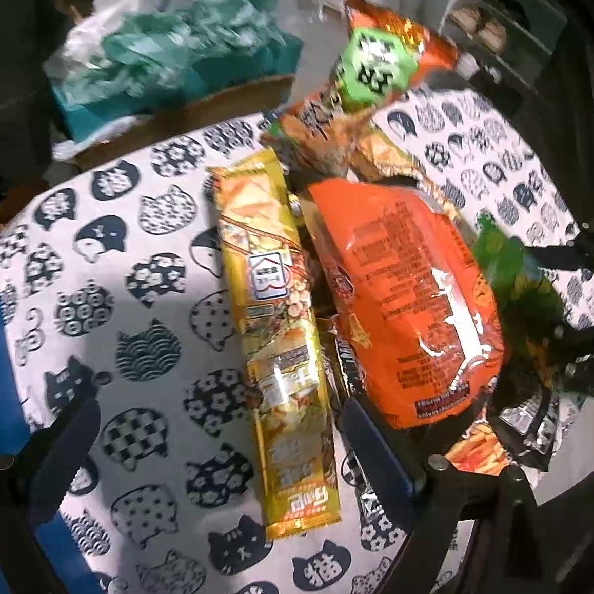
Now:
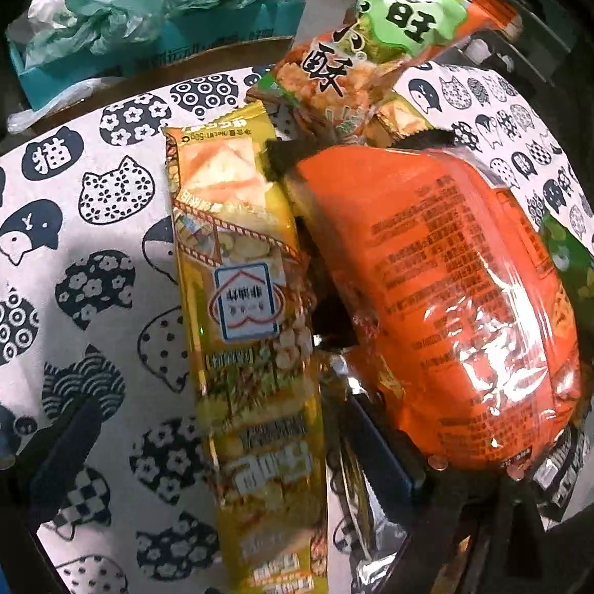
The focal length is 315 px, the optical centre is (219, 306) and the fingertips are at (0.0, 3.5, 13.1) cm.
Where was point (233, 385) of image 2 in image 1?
[262, 328]
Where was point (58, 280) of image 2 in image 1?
[127, 274]
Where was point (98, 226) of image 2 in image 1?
[155, 236]
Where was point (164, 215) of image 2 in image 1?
[205, 228]
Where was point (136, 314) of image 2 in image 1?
[187, 297]
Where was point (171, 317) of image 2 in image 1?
[213, 298]
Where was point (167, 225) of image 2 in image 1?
[210, 235]
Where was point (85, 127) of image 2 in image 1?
[139, 162]
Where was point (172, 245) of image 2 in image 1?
[211, 249]
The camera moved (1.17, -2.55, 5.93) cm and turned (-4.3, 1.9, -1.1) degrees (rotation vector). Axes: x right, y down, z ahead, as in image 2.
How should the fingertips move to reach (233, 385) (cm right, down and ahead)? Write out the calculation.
In image 1: (262, 328)
Lens distortion: small
With the camera's turn undone = (262, 328) rotated by (4.3, -1.9, 1.1) degrees = (251, 305)
Shift in y = 305 − 385 = -80 px
Pixels from centre = 305 − 306 = -1 px
Depth = (focal length × move down − pixels from centre × move ahead) ÷ shift = (315 × (-2.55) − (-1) × 5.93) ÷ (-80) = (-803.25 − (-5.93)) ÷ (-80) = -797.32 ÷ (-80) = 10.0 cm
Right of the camera = (x − centre x) × depth ÷ focal length = (233 − 219) × 10.0 ÷ 315 = 0.4 cm
Down from the camera = (y − centre y) × depth ÷ focal length = (385 − 306) × 10.0 ÷ 315 = 2.5 cm
From the fingertips = (right, down, depth) − fingertips = (0.4, 2.5, 10.0) − (0.0, 3.5, 13.1) = (0.4, -1.0, -3.1) cm
Between the fingers? maybe
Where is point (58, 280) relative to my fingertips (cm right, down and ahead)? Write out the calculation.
In image 1: (127, 274)
Lens distortion: too large to triangulate
Depth by eye ≈ 13.9 cm
Right of the camera ≈ -7.8 cm
Down from the camera ≈ -1.3 cm
From the fingertips = (right, down, depth) − fingertips = (-7.8, -1.3, 13.9) − (0.0, 3.5, 13.1) = (-7.8, -4.8, 0.8) cm
Between the fingers? no
